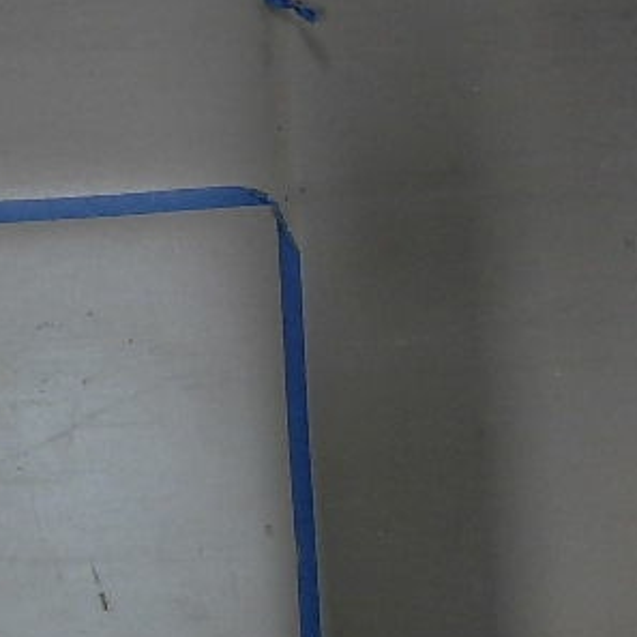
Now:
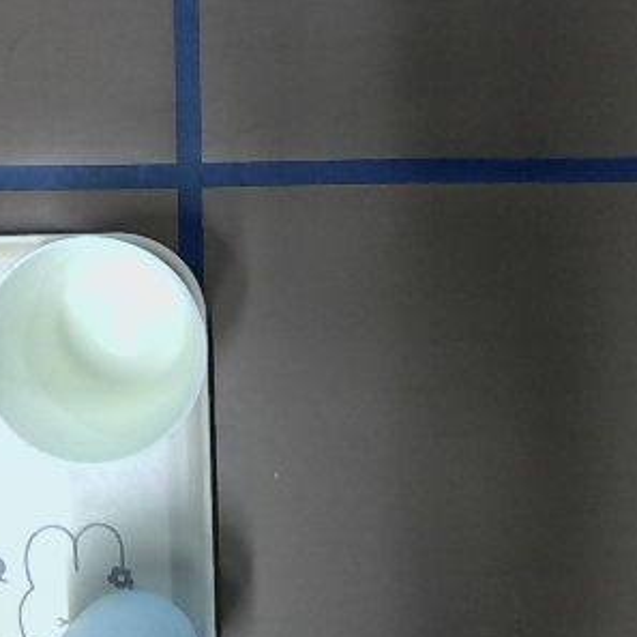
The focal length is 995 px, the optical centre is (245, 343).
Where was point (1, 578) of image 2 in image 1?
out of view
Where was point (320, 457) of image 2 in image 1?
out of view
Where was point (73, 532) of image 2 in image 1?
out of view
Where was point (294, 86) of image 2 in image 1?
out of view
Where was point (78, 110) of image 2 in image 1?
out of view
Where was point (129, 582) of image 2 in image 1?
out of view
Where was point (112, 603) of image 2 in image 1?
out of view
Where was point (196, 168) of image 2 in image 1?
out of view
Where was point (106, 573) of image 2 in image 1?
out of view
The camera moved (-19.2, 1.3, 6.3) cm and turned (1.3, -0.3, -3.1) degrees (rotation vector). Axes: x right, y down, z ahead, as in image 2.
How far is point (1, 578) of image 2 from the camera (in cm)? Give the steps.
Match in image 1: out of view, so can't triangulate
Depth ~ 42.5 cm
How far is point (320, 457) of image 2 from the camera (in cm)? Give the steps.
Match in image 1: out of view, so can't triangulate
Depth ~ 42.0 cm
